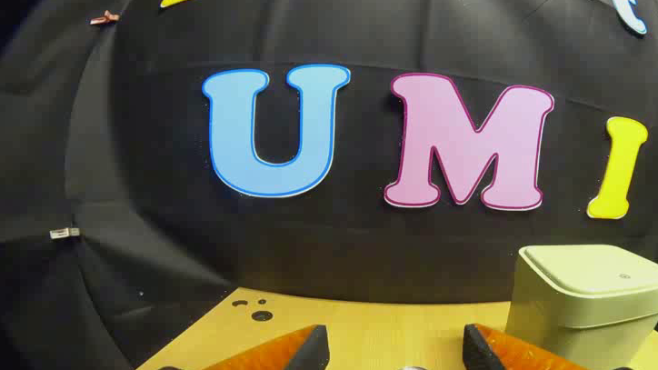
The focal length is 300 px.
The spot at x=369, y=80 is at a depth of 55.8 cm.
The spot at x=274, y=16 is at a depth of 56.7 cm.
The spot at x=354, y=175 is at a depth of 59.9 cm.
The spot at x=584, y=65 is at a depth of 40.7 cm.
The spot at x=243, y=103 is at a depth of 61.0 cm.
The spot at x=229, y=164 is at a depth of 63.8 cm.
